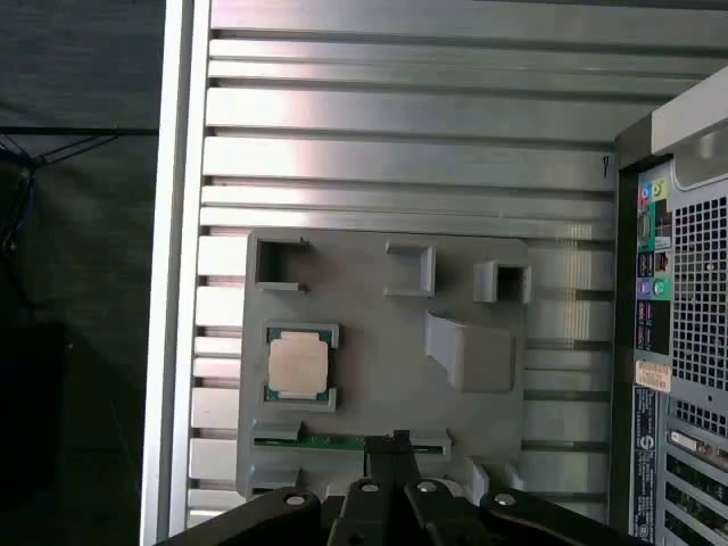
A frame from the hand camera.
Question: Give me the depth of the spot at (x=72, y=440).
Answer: From the viewpoint of this photo, the spot at (x=72, y=440) is 118.5 cm away.

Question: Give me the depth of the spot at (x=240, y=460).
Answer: From the viewpoint of this photo, the spot at (x=240, y=460) is 34.4 cm away.

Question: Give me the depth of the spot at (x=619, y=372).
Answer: From the viewpoint of this photo, the spot at (x=619, y=372) is 33.6 cm away.

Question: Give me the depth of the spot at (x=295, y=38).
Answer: From the viewpoint of this photo, the spot at (x=295, y=38) is 36.2 cm away.

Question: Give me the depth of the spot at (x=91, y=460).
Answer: From the viewpoint of this photo, the spot at (x=91, y=460) is 118.4 cm away.

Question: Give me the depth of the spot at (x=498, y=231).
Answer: From the viewpoint of this photo, the spot at (x=498, y=231) is 35.6 cm away.

